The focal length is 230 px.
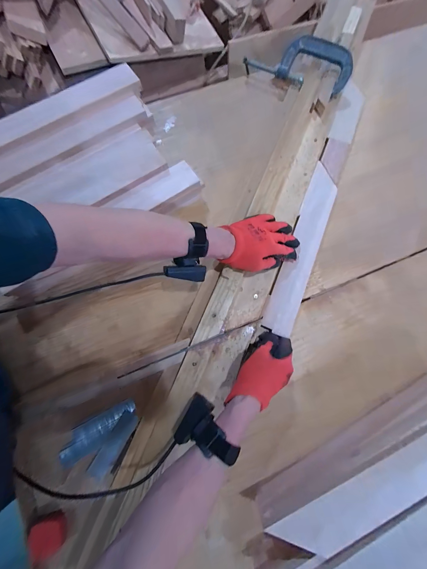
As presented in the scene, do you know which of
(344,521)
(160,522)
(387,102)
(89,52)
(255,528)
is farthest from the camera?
(89,52)

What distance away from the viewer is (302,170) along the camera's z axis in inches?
21.41

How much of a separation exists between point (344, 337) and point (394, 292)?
149 mm

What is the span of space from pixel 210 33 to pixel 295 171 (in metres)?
0.736

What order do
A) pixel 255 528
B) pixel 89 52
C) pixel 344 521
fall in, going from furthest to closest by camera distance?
pixel 89 52, pixel 255 528, pixel 344 521

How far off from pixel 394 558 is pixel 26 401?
600mm

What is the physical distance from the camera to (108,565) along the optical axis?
236 millimetres

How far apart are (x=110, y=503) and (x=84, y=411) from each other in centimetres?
14.8

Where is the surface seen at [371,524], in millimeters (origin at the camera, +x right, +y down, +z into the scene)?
(203, 309, 301)

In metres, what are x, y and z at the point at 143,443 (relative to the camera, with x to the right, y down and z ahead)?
(-0.118, 0.269, 0.394)

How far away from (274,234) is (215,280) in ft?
0.483

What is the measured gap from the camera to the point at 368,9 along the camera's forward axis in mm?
698

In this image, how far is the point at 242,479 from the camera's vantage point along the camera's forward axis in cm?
40.5

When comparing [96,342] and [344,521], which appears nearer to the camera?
[344,521]

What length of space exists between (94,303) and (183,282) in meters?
0.185

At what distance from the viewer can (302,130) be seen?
1.856ft

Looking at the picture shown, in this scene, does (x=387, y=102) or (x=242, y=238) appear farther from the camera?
(x=387, y=102)

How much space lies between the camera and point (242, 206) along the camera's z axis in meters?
0.528

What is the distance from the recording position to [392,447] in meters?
0.336

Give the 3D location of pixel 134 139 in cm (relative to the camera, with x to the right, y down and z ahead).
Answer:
(-16.7, -30.5, 49.3)

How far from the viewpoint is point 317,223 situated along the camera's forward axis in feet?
1.699

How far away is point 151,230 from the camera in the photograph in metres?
0.323
